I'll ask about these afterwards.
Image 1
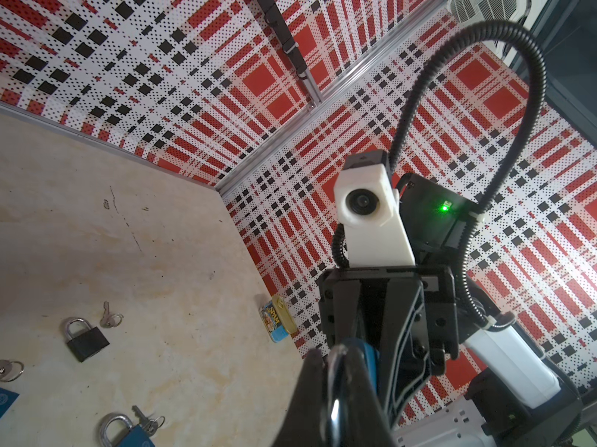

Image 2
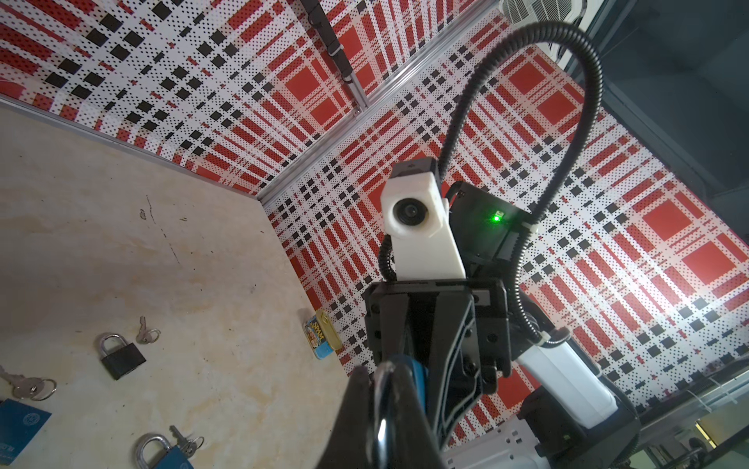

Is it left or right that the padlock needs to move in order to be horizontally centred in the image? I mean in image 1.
right

